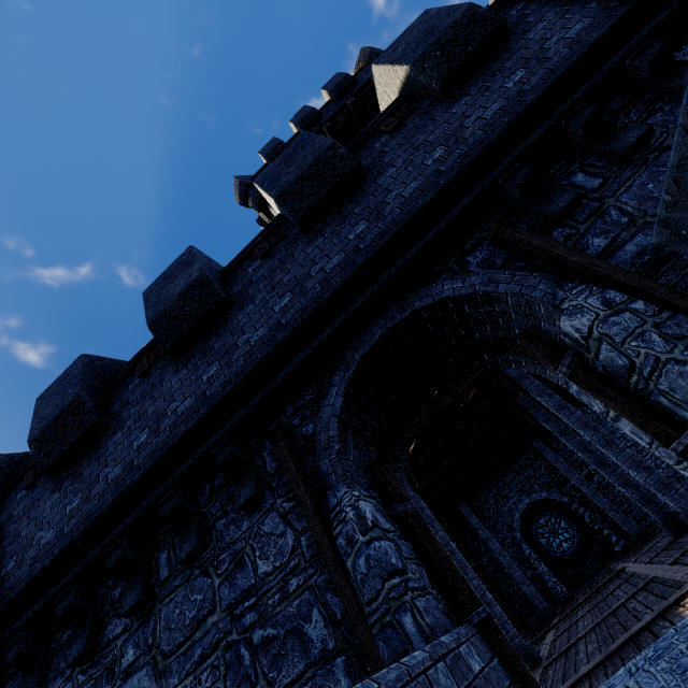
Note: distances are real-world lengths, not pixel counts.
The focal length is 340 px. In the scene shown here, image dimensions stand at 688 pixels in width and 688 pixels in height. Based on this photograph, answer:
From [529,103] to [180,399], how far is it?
20.4ft

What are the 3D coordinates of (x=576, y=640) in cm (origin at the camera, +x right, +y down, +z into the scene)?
(438, 557, 647)

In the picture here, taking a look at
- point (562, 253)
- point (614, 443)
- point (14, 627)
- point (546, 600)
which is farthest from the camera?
point (546, 600)

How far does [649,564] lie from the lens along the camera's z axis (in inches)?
306

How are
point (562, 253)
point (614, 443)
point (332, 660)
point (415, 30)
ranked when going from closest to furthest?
point (332, 660) < point (562, 253) < point (415, 30) < point (614, 443)

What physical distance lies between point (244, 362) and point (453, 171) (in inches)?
150

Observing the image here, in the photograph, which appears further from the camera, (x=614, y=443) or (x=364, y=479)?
(x=614, y=443)

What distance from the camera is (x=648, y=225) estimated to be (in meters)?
3.42

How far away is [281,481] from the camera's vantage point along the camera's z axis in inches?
165

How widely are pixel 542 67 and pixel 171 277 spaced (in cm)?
648

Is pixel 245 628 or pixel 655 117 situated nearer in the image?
pixel 245 628

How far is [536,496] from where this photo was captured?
57.6 ft

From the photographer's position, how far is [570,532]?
17203 mm

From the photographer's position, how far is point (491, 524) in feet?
59.2

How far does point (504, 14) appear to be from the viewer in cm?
570

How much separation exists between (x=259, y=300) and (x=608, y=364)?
450cm

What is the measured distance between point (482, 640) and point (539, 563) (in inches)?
674

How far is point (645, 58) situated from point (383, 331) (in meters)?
4.34

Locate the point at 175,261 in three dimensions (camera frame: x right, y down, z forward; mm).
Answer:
(-3152, -1541, 6445)

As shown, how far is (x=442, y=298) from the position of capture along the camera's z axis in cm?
415

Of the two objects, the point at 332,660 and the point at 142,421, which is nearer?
the point at 332,660

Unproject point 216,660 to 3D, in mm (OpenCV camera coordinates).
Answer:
(-1313, 3262, 3545)

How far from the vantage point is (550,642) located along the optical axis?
28.0ft
